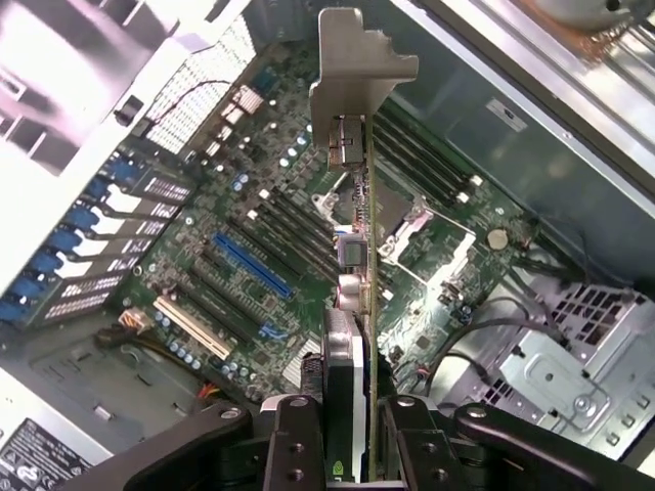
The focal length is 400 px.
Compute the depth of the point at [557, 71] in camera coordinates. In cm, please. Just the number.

41.1

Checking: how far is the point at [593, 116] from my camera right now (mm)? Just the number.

411

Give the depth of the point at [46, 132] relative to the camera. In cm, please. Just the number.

36.9

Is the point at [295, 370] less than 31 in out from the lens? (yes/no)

yes

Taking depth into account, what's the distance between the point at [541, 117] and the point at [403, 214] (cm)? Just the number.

16.2

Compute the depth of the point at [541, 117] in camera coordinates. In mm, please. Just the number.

241

